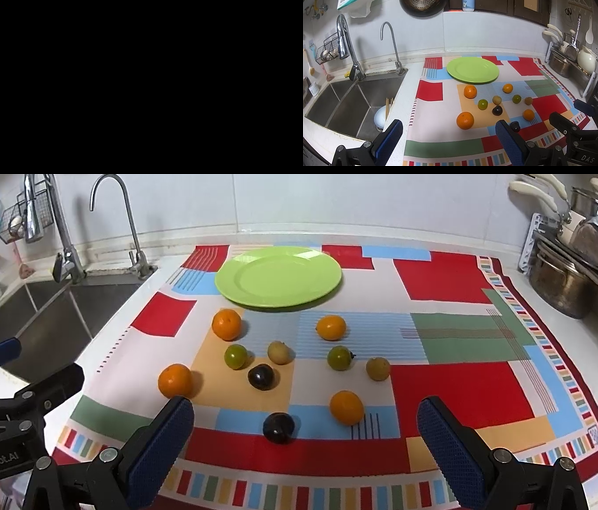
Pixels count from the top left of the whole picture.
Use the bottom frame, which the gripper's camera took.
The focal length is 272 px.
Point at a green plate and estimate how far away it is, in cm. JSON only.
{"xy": [253, 300], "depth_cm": 40.2}
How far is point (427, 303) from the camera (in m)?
0.42
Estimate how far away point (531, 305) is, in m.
0.42
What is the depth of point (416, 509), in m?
0.17
